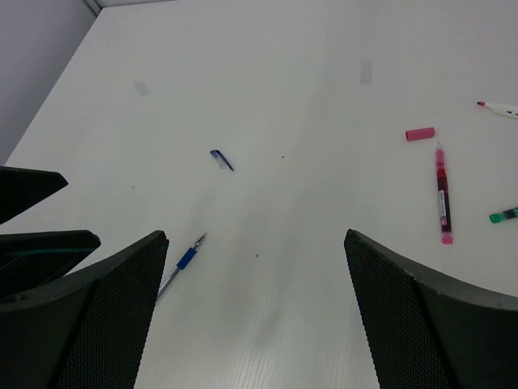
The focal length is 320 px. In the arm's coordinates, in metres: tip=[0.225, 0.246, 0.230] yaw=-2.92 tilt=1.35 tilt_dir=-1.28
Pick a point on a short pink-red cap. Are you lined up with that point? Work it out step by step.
Short pink-red cap: pixel (426, 133)
Spot straight below the gripper: (314, 305)
Error right in the image ≈ 0.153 m
Error up in the image ≈ 0.188 m
Image right, in the arm's axes = (cos(yaw), sin(yaw)) = (cos(-2.92), sin(-2.92)) = (-0.976, -0.220)
Image up, in the arm's axes = (-sin(yaw), cos(yaw)) = (0.220, -0.976)
Move = error right × image right + error up × image up = 0.153 × (-0.976, -0.220) + 0.188 × (0.220, -0.976) = (-0.108, -0.217) m
Target = tip + move = (0.225, 0.246) + (-0.108, -0.217) = (0.117, 0.029) m
Length of the move = √((-0.108)² + (-0.217)²) = 0.242 m
Lined up (within 0.02 m)? 0.242 ≥ 0.02, so no
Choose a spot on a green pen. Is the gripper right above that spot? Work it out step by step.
Green pen: pixel (510, 214)
Spot straight below the gripper: (314, 305)
Error right in the image ≈ 0.206 m
Error up in the image ≈ 0.077 m
Image right, in the arm's axes = (cos(yaw), sin(yaw)) = (cos(-2.92), sin(-2.92)) = (-0.976, -0.220)
Image up, in the arm's axes = (-sin(yaw), cos(yaw)) = (0.220, -0.976)
Move = error right × image right + error up × image up = 0.206 × (-0.976, -0.220) + 0.077 × (0.220, -0.976) = (-0.184, -0.120) m
Target = tip + move = (0.225, 0.246) + (-0.184, -0.120) = (0.041, 0.126) m
Length of the move = √((-0.184)² + (-0.120)²) = 0.220 m
Lined up (within 0.02 m)? 0.220 ≥ 0.02, so no
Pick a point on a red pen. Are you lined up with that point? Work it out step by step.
Red pen: pixel (439, 154)
Spot straight below the gripper: (314, 305)
Error right in the image ≈ 0.161 m
Error up in the image ≈ 0.160 m
Image right, in the arm's axes = (cos(yaw), sin(yaw)) = (cos(-2.92), sin(-2.92)) = (-0.976, -0.220)
Image up, in the arm's axes = (-sin(yaw), cos(yaw)) = (0.220, -0.976)
Move = error right × image right + error up × image up = 0.161 × (-0.976, -0.220) + 0.160 × (0.220, -0.976) = (-0.122, -0.192) m
Target = tip + move = (0.225, 0.246) + (-0.122, -0.192) = (0.103, 0.054) m
Length of the move = √((-0.122)² + (-0.192)²) = 0.227 m
Lined up (within 0.02 m)? 0.227 ≥ 0.02, so no
